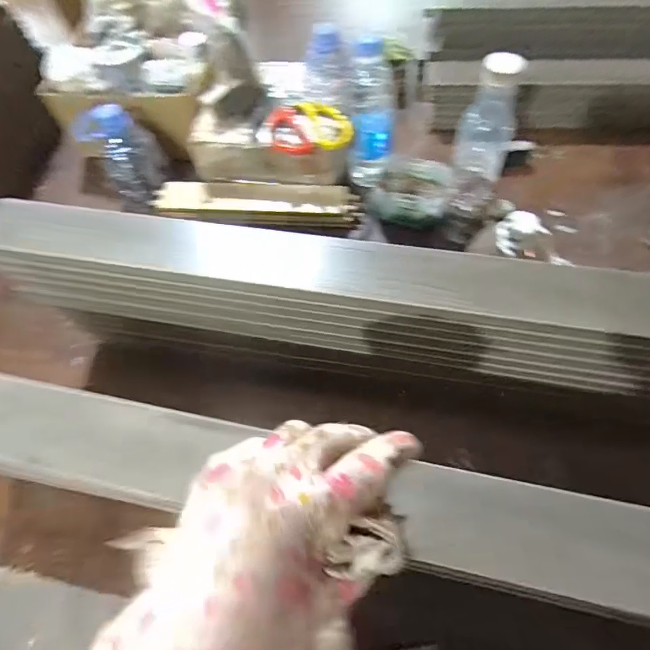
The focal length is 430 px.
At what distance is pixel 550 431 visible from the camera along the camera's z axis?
49.2 cm

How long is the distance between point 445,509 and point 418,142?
0.618m

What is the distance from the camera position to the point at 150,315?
1.699 feet

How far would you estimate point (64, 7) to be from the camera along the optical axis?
2.757ft

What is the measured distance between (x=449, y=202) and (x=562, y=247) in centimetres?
20.4

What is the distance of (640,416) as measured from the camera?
1.363 feet

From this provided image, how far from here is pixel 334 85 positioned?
0.622 meters

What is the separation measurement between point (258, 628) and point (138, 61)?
2.481 ft

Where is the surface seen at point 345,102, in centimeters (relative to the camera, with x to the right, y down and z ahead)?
(2.9, -31.9, 62.2)

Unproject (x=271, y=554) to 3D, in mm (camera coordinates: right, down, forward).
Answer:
(-21, 91, 172)

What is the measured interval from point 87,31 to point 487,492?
87.3 cm

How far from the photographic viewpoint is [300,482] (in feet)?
0.617

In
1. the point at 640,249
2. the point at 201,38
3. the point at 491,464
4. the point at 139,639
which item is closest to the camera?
the point at 139,639

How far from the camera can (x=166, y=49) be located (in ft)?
2.411

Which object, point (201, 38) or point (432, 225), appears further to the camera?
point (201, 38)

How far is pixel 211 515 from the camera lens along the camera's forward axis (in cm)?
19.2

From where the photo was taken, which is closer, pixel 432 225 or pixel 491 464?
pixel 491 464

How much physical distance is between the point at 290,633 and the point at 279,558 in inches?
1.31

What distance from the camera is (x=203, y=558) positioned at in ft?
0.600

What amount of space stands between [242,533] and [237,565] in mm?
12

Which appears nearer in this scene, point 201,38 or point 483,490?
point 483,490

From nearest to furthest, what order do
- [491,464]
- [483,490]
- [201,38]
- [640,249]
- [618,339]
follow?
1. [483,490]
2. [618,339]
3. [491,464]
4. [640,249]
5. [201,38]

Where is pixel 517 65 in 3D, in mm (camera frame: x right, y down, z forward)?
(216, -291, 486)
